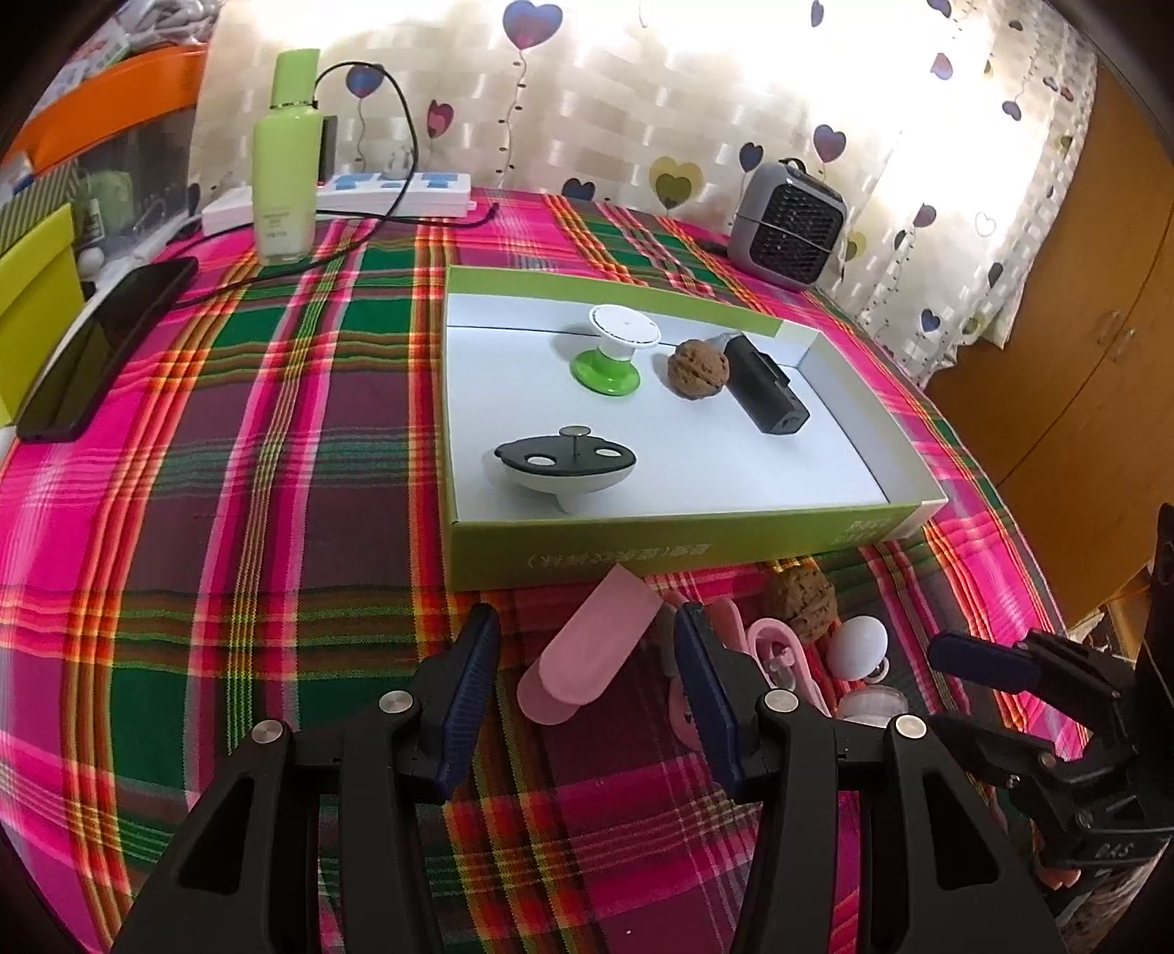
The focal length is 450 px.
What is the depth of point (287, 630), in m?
0.106
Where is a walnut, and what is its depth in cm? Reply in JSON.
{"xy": [696, 368], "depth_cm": 20.5}
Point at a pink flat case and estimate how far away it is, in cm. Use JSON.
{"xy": [593, 646], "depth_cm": 10.6}
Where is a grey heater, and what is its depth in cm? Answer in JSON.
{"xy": [792, 221], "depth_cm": 35.6}
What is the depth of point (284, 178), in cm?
17.7
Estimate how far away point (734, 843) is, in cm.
10.0
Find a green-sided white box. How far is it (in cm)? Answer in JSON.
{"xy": [682, 544], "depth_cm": 13.4}
